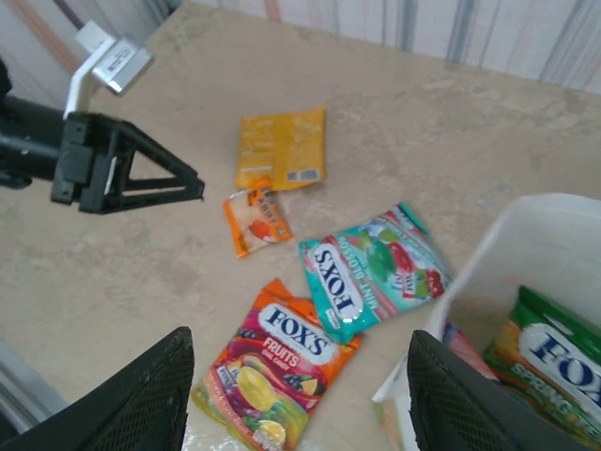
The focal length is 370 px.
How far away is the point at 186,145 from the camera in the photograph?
61.5 cm

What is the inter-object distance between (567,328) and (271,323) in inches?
11.11

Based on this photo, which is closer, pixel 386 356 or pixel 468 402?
pixel 468 402

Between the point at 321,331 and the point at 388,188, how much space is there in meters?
0.21

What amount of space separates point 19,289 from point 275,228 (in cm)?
40.0

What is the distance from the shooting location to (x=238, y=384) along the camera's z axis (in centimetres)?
40.6

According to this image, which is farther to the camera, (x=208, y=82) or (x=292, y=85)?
(x=208, y=82)

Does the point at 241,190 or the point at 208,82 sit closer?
the point at 241,190

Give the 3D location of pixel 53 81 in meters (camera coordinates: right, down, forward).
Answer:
(-0.477, -0.276, 0.713)

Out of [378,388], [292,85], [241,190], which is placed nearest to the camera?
[378,388]

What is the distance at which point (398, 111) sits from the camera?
0.56m

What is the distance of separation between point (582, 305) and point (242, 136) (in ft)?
1.51

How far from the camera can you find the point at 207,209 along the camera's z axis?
0.55 m

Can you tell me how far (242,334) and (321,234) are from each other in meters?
0.16

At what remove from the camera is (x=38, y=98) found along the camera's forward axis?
703mm

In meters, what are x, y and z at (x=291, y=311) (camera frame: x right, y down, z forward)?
(-0.008, 0.104, 0.438)

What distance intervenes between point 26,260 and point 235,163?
0.36 m

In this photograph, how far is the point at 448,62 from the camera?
1.940 feet

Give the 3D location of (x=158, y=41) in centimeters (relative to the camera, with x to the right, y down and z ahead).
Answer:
(-29.1, -37.7, 76.2)

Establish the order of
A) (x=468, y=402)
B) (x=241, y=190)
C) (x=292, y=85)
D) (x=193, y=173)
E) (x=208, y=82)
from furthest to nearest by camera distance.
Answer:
(x=208, y=82)
(x=292, y=85)
(x=241, y=190)
(x=193, y=173)
(x=468, y=402)

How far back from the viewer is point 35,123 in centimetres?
26.2

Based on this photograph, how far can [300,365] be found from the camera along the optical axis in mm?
399

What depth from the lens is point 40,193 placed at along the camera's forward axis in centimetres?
62.8
